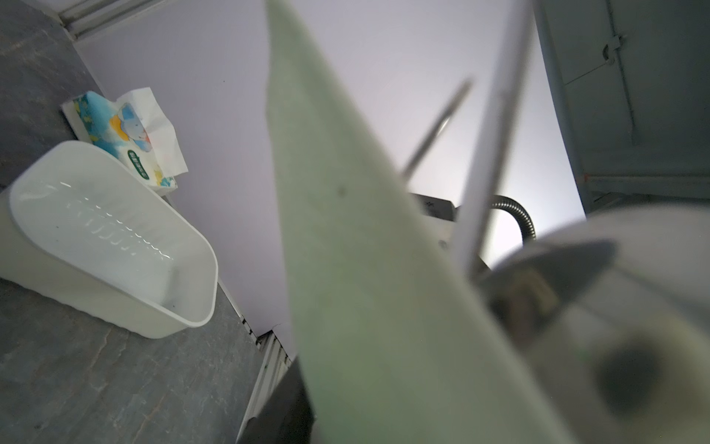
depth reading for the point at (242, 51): 53.9cm
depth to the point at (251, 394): 47.5cm
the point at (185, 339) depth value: 38.8cm
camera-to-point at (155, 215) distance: 38.0cm
